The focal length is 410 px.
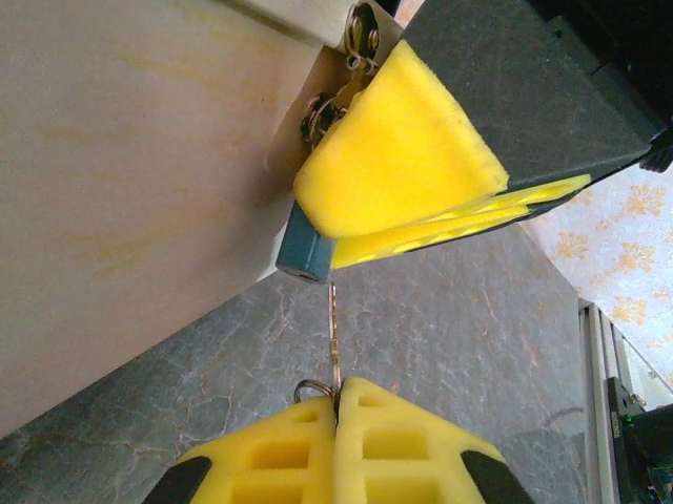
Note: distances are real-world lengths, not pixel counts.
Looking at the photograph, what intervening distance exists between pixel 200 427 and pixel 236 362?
3.6cm

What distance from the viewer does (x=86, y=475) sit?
14.1 cm

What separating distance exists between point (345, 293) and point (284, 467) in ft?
0.733

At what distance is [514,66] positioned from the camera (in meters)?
0.084

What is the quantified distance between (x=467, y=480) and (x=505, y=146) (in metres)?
0.059

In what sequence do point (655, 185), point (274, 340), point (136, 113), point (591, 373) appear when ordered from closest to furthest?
point (136, 113) < point (274, 340) < point (591, 373) < point (655, 185)

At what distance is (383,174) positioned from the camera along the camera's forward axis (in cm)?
8.1

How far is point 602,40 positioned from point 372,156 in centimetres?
6.1

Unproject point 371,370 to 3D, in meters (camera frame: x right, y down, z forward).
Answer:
(0.025, 0.074, 0.261)

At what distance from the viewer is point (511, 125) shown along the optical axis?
8.1 centimetres

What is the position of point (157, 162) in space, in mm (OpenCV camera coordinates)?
(-26, -14, 63)

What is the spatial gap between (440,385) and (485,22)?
0.855 ft

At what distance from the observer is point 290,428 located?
0.071m

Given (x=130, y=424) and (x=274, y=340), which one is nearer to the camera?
(x=130, y=424)

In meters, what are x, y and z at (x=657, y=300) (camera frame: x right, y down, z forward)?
(0.533, 0.078, 0.668)

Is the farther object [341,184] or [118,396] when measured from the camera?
[118,396]

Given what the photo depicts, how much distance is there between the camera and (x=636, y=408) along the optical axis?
1.649 feet

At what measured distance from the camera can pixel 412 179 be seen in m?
0.080

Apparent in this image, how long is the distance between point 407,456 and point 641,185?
29.29 inches

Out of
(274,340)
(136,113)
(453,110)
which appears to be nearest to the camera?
(136,113)

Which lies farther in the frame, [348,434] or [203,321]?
[203,321]

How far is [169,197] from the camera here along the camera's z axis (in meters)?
0.069

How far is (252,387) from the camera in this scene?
20.1cm
